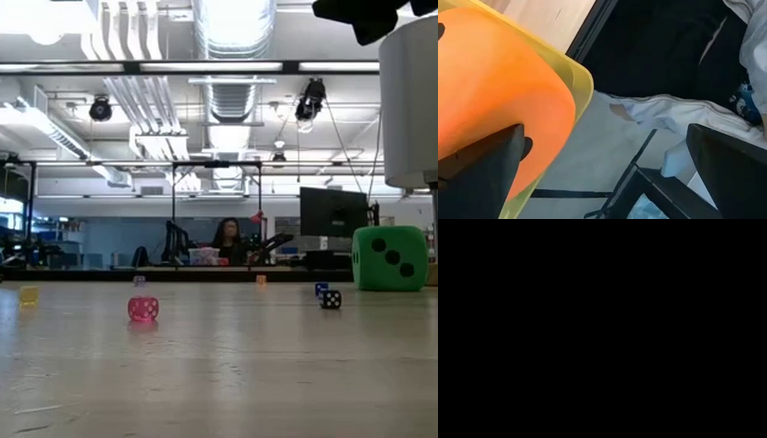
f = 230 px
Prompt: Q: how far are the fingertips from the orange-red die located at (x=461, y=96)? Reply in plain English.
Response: Measured from the fingertips, the orange-red die located at (x=461, y=96) is 6.3 centimeters away.

